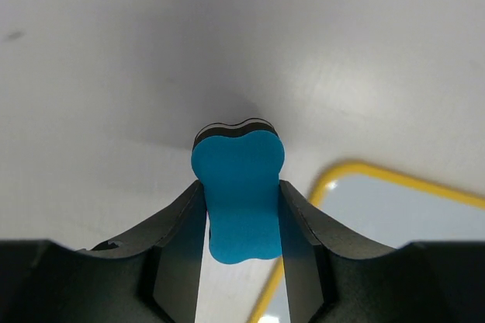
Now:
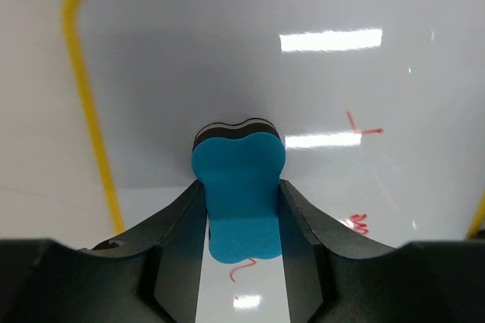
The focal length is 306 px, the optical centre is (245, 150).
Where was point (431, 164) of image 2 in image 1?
hidden
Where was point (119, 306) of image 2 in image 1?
on the gripper
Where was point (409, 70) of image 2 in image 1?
hidden
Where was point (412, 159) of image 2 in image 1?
hidden
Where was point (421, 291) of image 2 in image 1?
on the gripper
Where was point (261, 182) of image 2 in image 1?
moved
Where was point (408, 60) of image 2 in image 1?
hidden
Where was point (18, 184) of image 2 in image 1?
hidden
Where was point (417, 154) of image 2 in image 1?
hidden
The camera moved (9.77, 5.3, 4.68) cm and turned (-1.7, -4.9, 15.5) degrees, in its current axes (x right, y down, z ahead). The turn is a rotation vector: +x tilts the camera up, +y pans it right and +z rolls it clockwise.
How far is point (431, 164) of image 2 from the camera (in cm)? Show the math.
Match in image 1: hidden, so can't triangulate
Depth ≈ 16.0 cm
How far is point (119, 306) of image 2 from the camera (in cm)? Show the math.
Match in image 1: it moves with the camera, so can't triangulate
Depth ≈ 5.3 cm
